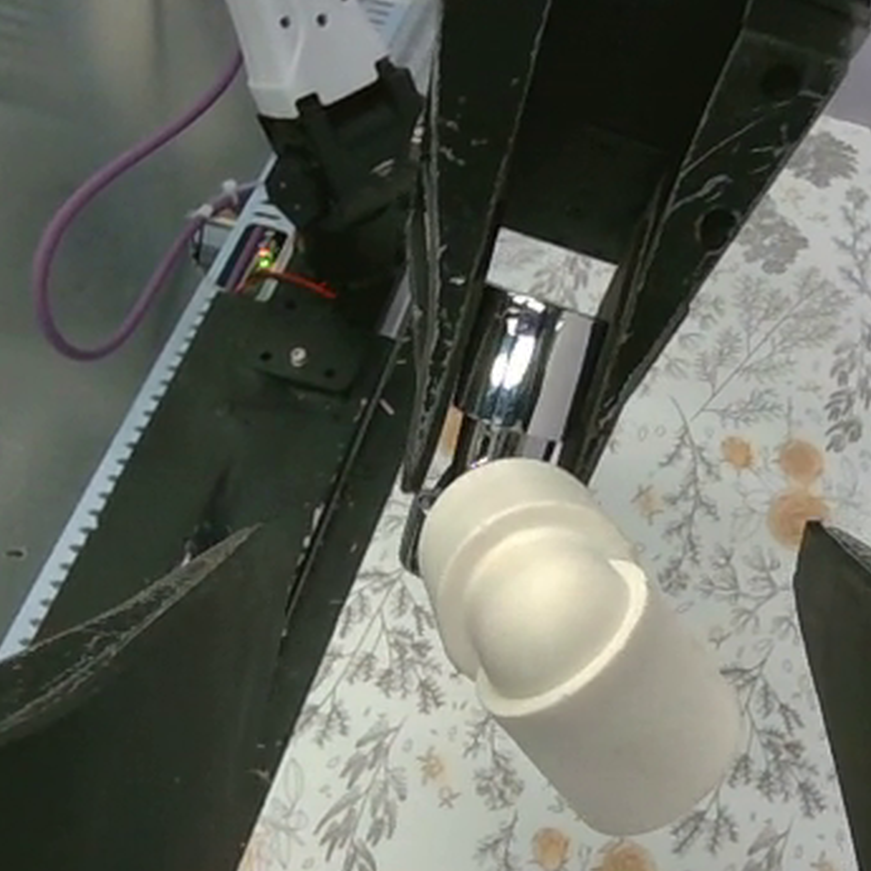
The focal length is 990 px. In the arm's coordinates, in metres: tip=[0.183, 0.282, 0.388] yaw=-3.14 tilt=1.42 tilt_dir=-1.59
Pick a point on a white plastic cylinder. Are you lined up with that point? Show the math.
White plastic cylinder: at (594, 675)
Going straight down, the gripper lands at: (534, 571)
Offset right in the picture ~ 0.008 m
Offset up in the picture ~ -0.018 m
Picture right, in the arm's axes = (cos(yaw), sin(yaw)) = (cos(-3.14), sin(-3.14)) = (-1.000, -0.002)
Picture up, in the arm's axes = (-sin(yaw), cos(yaw)) = (0.002, -1.000)
Move = offset right * picture right + offset up * picture up = 0.008 * (-1.000, -0.002) + (-0.018) * (0.002, -1.000) = (-0.008, 0.018) m
Goal = tip + move = (0.183, 0.282) + (-0.008, 0.018) = (0.175, 0.300) m
Length of the move = sqrt((-0.008)**2 + 0.018**2) = 0.01970 m
Lined up (within 0.02 m)? 0.01970 < 0.02, so yes
